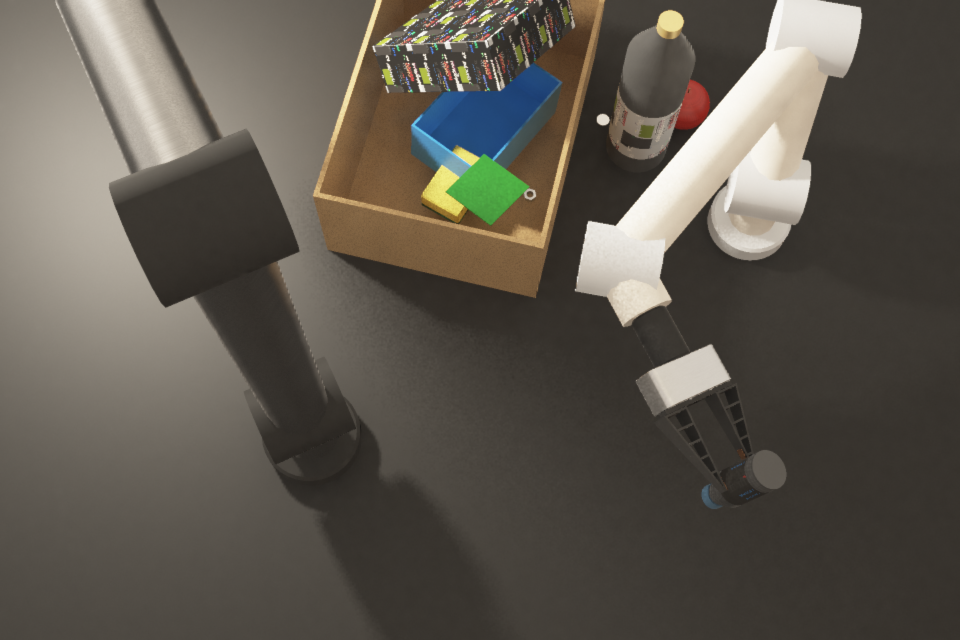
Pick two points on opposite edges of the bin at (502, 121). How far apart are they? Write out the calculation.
Physical size ≈ 21.4 cm
Opposite edges: (411, 150), (556, 104)
Apparent size = √((556 − 411)² + (150 − 104)²) = 152 px
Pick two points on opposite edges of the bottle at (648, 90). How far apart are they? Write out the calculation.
Physical size ≈ 8.5 cm
Opposite edges: (620, 81), (682, 101)
Apparent size = √((682 − 620)² + (101 − 81)²) = 65 px
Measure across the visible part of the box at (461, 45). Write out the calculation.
Physical size ≈ 23.6 cm
Opposite edges: (373, 47), (554, 44)
Apparent size = √((554 − 373)² + (47 − 44)²) = 181 px
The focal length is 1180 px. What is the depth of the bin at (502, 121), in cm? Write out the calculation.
Distance from the camera = focal length × physical size ÷ apparent size = 1180 × 21.4 ÷ 152 = 166.1 cm
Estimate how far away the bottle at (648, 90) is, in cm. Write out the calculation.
Distance from the camera = focal length × physical size ÷ apparent size = 1180 × 8.5 ÷ 65 = 154.3 cm
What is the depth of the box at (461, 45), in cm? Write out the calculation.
Distance from the camera = focal length × physical size ÷ apparent size = 1180 × 23.6 ÷ 181 = 153.9 cm
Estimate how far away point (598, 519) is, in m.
1.52
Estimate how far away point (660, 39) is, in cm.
143.9
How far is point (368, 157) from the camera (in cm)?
170.0
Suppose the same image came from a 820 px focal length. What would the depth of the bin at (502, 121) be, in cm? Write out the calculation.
Distance from the camera = focal length × physical size ÷ apparent size = 820 × 21.4 ÷ 152 = 115.4 cm
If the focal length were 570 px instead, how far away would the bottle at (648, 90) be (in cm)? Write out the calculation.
Distance from the camera = focal length × physical size ÷ apparent size = 570 × 8.5 ÷ 65 = 74.5 cm
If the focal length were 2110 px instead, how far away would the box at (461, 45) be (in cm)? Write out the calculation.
Distance from the camera = focal length × physical size ÷ apparent size = 2110 × 23.6 ÷ 181 = 275.1 cm
